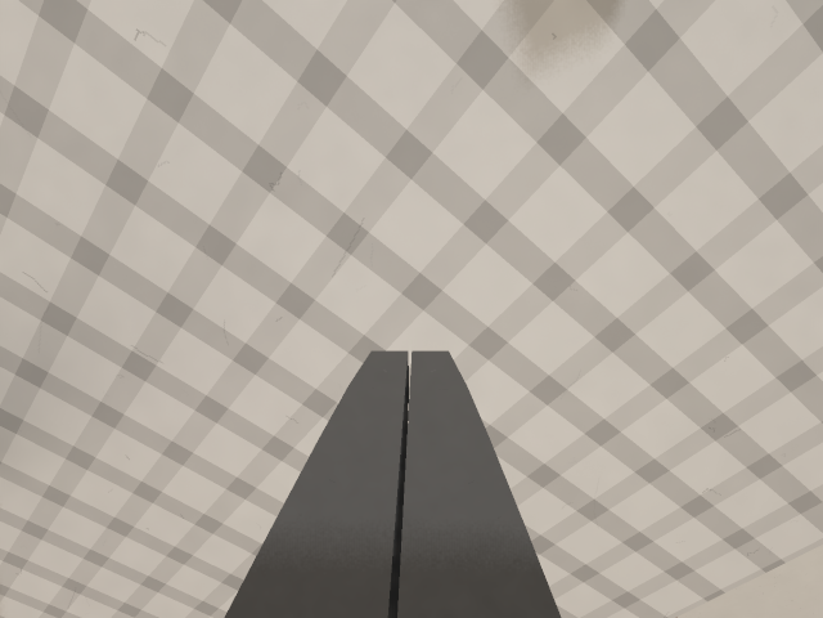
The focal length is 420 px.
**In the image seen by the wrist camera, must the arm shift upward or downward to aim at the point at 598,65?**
up

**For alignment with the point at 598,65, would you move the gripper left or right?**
right

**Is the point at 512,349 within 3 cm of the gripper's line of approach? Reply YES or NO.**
NO

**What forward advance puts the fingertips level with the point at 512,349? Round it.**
10 cm

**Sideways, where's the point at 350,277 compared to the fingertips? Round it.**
left by 3 cm

